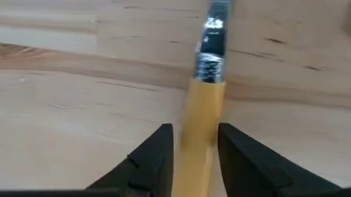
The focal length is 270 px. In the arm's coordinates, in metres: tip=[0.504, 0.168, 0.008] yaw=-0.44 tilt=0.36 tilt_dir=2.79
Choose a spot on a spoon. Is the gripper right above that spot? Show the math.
Spoon: at (209, 47)
Where the gripper would land: (200, 132)
Offset right in the picture ~ 0.002 m
Offset up in the picture ~ 0.036 m
Picture right, in the arm's axes = (cos(yaw), sin(yaw)) = (cos(-0.44), sin(-0.44)) = (0.905, -0.426)
Picture up, in the arm's axes = (-sin(yaw), cos(yaw)) = (0.426, 0.905)
Move = offset right * picture right + offset up * picture up = 0.002 * (0.905, -0.426) + 0.036 * (0.426, 0.905) = (0.017, 0.032) m
Target = tip + move = (0.504, 0.168) + (0.017, 0.032) = (0.521, 0.200) m
Distance to move = sqrt(0.017**2 + 0.032**2) = 0.036 m
Lined up (within 0.02 m)? 0.036 >= 0.02, so no
